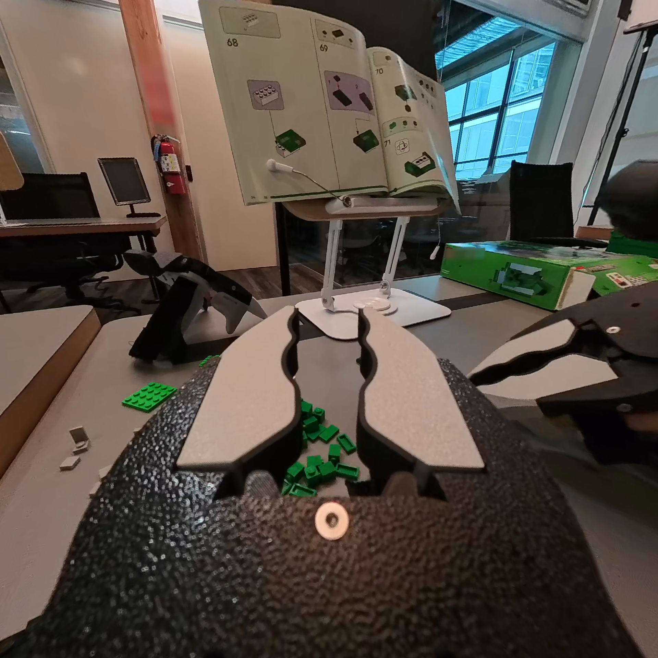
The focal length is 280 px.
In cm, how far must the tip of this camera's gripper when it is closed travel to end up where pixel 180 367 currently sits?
23.4

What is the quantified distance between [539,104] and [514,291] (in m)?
4.591

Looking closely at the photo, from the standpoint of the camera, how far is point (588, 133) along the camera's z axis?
3.282 m

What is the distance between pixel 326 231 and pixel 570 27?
3227 mm

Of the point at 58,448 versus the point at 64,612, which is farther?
the point at 58,448

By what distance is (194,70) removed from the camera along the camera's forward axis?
2.751 meters

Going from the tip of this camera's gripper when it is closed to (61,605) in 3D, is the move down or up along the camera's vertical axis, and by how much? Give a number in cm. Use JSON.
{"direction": "down", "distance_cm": 5.2}

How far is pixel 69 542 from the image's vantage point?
0.148 meters

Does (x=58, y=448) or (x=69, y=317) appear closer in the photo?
(x=58, y=448)

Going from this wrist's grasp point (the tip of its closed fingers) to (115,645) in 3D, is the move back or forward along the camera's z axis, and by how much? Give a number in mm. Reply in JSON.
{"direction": "back", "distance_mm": 107}

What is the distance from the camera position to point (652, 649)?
0.113 meters

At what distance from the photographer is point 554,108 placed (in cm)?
334.6

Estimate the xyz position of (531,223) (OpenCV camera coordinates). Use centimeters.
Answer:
(96.0, -49.9, 130.7)

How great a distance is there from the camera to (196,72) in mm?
2758

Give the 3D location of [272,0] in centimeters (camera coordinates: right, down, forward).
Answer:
(-5.6, -32.8, 27.6)

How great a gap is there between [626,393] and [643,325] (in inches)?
1.88

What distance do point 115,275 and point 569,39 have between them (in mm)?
5589

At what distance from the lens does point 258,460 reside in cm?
6.5

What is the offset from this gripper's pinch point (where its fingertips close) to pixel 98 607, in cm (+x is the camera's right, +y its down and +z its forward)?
(-3.3, 4.9, -10.4)

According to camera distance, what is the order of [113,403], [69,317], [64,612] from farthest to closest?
[69,317], [113,403], [64,612]

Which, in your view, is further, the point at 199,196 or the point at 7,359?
the point at 199,196

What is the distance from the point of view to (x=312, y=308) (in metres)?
0.460

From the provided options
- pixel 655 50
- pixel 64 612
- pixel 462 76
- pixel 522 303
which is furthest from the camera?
pixel 462 76

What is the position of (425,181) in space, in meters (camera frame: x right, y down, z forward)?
(0.121, -0.184, 0.346)

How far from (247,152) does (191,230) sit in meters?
2.141

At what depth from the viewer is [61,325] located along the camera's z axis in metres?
0.334

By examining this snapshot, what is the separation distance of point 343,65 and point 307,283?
9.231 feet
